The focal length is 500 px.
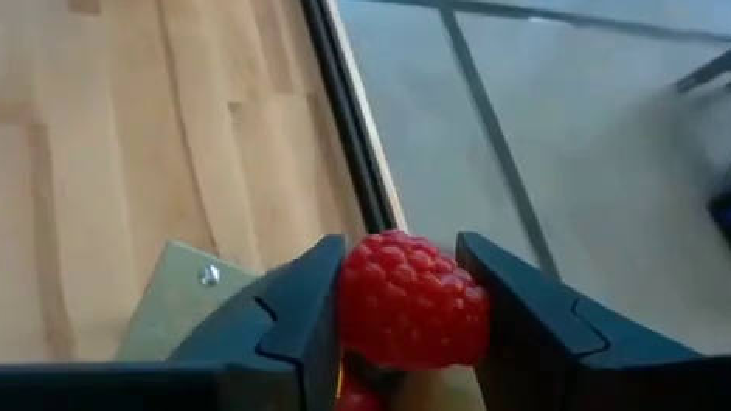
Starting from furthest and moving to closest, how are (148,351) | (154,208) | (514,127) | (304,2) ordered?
(514,127) → (304,2) → (154,208) → (148,351)

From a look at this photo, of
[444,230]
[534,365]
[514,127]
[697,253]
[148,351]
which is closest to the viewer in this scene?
[534,365]

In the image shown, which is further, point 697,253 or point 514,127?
point 697,253

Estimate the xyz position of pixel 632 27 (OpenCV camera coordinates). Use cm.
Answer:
(140.4, -93.7, 259.1)

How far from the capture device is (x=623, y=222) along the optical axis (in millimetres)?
1952

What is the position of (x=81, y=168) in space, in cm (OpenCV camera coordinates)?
(-19.9, -2.6, 35.1)

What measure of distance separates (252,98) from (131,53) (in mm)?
101

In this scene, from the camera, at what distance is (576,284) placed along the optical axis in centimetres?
172.3

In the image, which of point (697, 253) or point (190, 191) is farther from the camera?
point (697, 253)

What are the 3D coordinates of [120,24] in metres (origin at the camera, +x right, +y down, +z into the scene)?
(-0.200, -0.148, 0.402)

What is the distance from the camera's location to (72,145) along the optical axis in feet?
1.16

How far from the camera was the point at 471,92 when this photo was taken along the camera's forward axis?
1.84m

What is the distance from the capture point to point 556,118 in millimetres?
2007

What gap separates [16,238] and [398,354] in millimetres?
325

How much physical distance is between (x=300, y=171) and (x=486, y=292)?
1.155ft

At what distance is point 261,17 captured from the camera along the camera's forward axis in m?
0.47

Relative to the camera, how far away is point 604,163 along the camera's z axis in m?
2.04

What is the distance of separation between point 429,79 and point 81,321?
158.3 cm

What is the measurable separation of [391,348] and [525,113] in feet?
6.50

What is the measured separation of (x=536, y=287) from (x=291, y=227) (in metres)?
0.34

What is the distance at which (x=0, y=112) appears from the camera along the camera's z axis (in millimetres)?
340

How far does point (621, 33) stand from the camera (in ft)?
8.20

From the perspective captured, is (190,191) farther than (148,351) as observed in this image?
Yes
